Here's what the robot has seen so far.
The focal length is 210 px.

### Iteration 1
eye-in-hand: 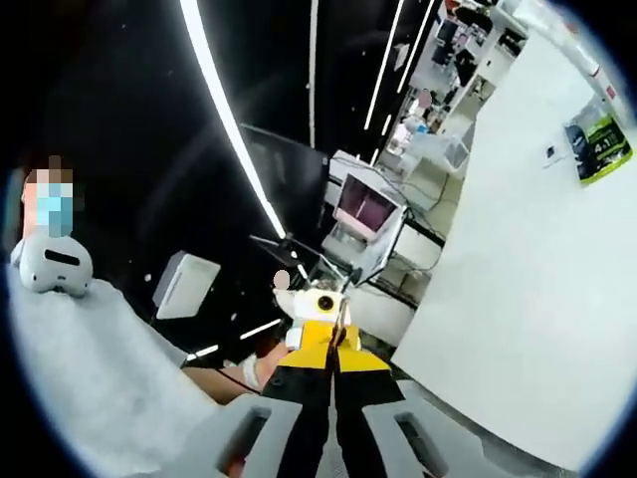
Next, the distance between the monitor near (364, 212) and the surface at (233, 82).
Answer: About 2.04 m

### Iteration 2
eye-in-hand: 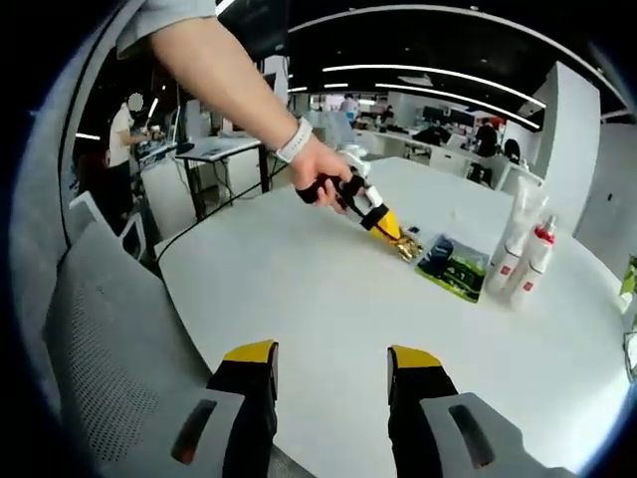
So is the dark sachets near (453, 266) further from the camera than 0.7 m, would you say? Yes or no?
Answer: No
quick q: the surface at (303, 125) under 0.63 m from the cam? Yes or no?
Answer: Yes

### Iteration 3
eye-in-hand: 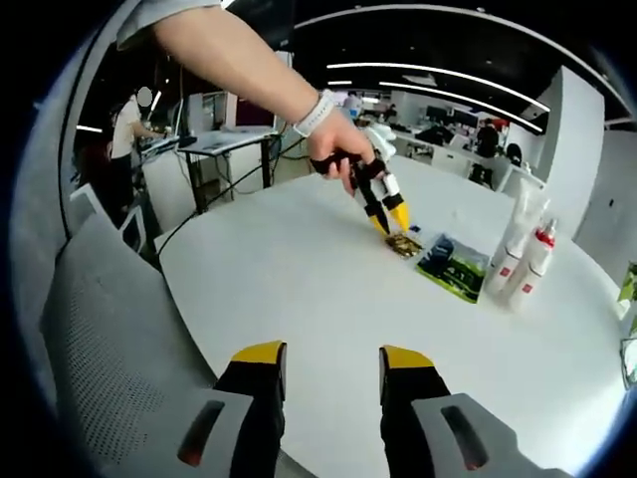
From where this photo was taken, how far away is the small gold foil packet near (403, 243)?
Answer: About 0.36 m
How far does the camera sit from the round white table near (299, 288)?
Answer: About 0.27 m
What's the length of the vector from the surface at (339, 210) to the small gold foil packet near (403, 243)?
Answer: About 0.16 m
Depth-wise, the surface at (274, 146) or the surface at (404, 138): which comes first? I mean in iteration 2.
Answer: The surface at (274, 146)

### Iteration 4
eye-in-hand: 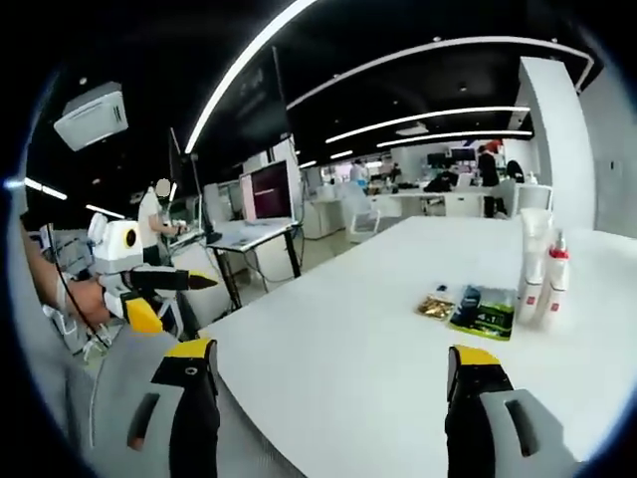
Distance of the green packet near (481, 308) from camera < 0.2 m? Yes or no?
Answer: No
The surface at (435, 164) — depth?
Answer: About 4.59 m
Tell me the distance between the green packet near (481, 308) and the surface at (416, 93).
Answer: About 4.21 m
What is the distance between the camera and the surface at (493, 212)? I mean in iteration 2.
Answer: About 0.56 m
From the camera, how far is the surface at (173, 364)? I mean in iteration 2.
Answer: About 0.16 m
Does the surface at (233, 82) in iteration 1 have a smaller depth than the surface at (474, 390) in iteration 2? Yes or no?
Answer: No
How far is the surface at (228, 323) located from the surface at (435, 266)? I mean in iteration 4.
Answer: About 0.53 m
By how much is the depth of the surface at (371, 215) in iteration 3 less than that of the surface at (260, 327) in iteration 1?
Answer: 4.49 m
